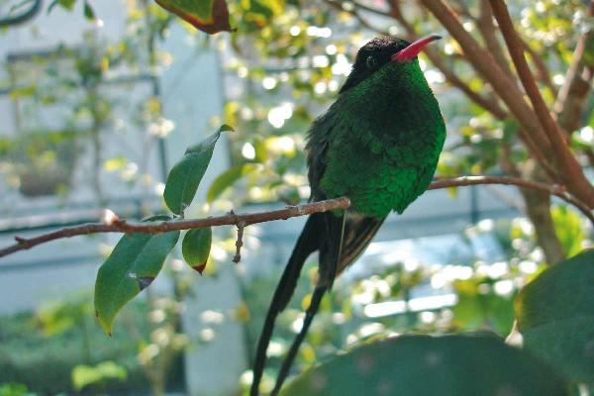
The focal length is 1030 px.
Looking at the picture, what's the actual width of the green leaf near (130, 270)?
1.3 centimetres
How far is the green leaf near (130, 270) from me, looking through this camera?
27.8 centimetres
